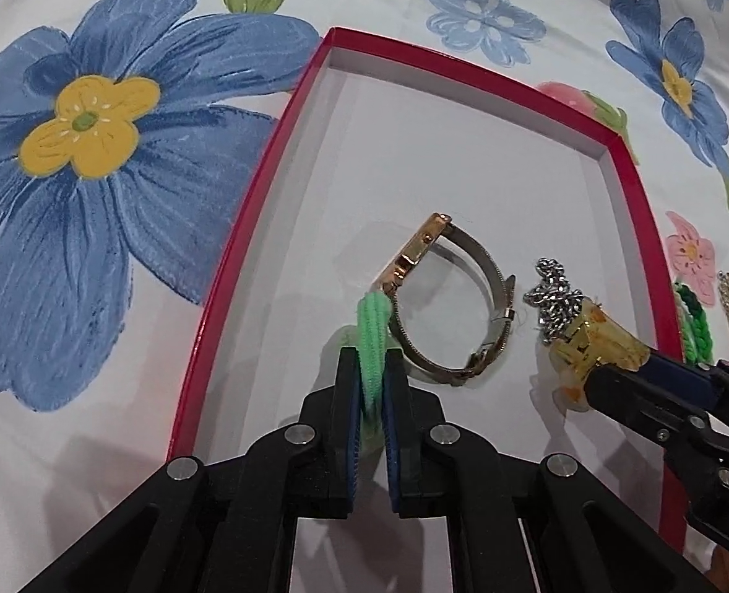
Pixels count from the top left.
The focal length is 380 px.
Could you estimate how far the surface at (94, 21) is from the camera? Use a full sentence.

From the lens, the surface at (94, 21) is about 15.8 cm away.

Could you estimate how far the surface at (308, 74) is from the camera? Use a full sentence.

From the lens, the surface at (308, 74) is about 16.0 cm away.

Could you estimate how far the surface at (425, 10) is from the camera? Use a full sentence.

From the lens, the surface at (425, 10) is about 24.3 cm away.

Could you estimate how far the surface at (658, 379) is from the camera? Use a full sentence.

From the lens, the surface at (658, 379) is about 11.2 cm away.

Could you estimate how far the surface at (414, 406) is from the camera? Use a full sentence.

From the lens, the surface at (414, 406) is about 9.4 cm away.

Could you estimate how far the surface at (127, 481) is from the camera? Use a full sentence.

From the lens, the surface at (127, 481) is about 10.1 cm away.

